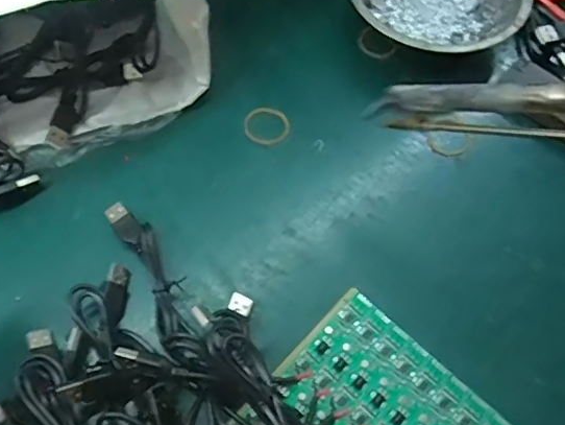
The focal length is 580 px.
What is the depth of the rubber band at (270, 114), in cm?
40.1
